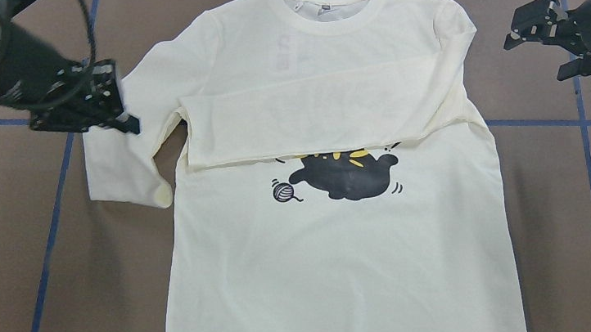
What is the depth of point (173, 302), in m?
0.790
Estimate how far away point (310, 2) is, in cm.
97.2
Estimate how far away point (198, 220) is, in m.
0.838
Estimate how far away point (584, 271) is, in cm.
81.9
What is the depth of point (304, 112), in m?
0.901
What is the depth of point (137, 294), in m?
0.799
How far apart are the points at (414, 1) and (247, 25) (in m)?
0.286
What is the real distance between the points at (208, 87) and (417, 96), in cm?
33.2
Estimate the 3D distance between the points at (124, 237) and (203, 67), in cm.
29.7
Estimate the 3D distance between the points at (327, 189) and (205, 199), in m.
0.183
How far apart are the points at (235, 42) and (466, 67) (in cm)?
38.1
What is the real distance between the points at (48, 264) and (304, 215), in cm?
37.2
